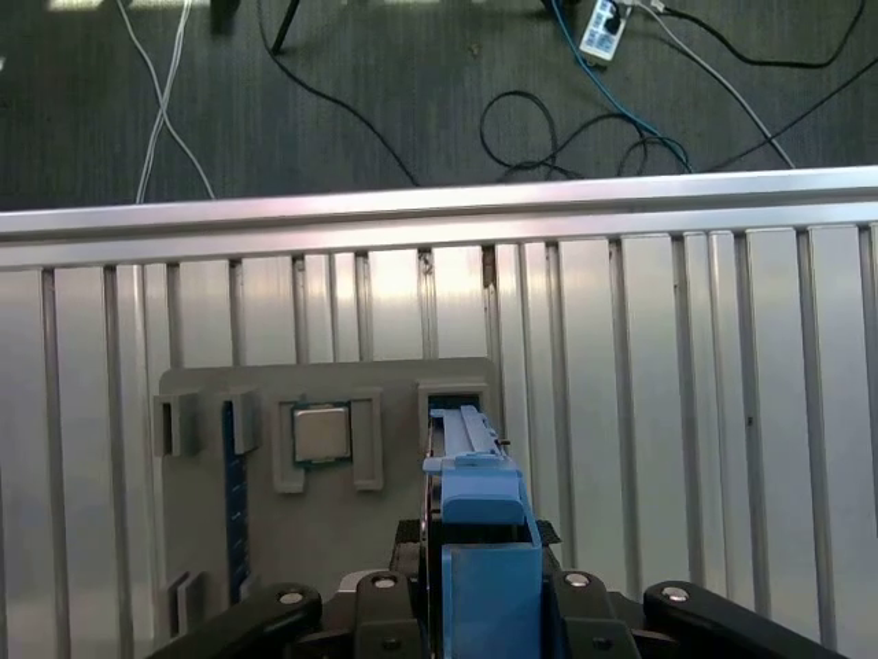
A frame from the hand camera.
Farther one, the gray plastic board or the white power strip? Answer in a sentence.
The more distant is the white power strip.
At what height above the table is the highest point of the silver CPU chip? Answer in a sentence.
Its top is 21 mm up.
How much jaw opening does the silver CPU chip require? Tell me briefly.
Approximately 32 mm.
